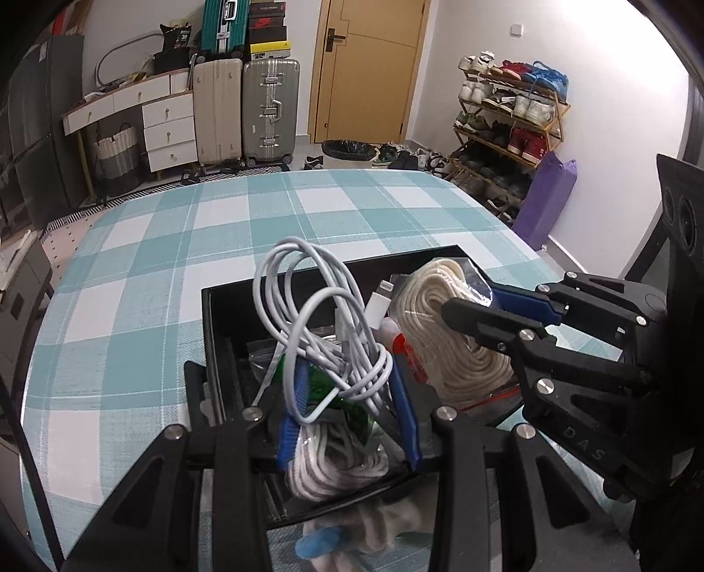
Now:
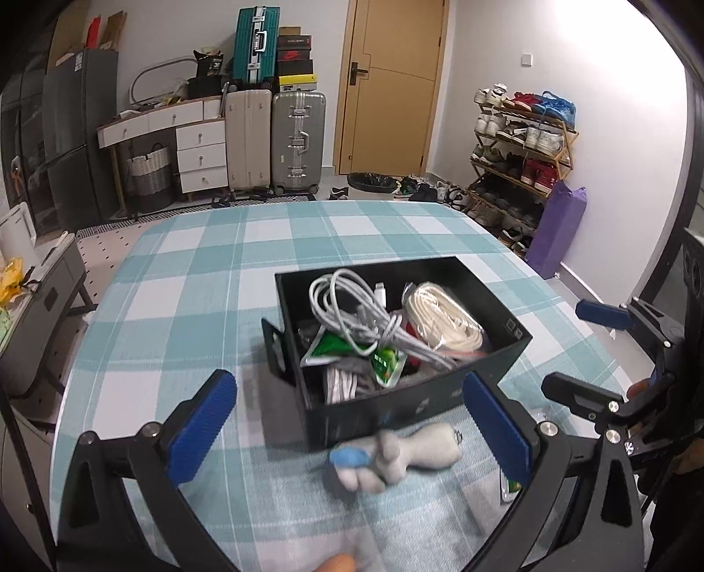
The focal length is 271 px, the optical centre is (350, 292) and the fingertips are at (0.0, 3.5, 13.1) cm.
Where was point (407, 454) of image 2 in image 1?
[397, 526]
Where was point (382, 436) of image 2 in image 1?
[362, 512]
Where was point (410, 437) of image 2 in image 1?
[400, 501]
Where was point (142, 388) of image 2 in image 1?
[83, 432]
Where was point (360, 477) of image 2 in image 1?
[336, 562]
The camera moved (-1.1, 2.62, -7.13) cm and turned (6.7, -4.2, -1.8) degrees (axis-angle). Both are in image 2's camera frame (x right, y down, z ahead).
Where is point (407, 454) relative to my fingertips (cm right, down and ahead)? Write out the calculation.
Match in image 1: (397, 526)
Lens distortion: too large to triangulate
Depth by eye ≈ 15.5 cm
Right of the camera ≈ 3.8 cm
Down from the camera ≈ 10.8 cm
Offset = (right, down, depth) - fingertips = (3.8, 10.8, 15.5) - (0.0, 3.5, 13.1) = (3.8, 7.3, 2.4) cm
Between the fingers? no
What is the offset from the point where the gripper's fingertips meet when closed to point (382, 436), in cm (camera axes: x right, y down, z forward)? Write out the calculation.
Match in image 1: (362, 512)
Lens distortion: too large to triangulate
Depth by eye ≈ 15.7 cm
Right of the camera ≈ 2.0 cm
Down from the camera ≈ 9.3 cm
Offset = (right, down, depth) - fingertips = (2.0, 9.3, 15.7) - (0.0, 3.5, 13.1) = (2.0, 5.8, 2.6) cm
Between the fingers? no
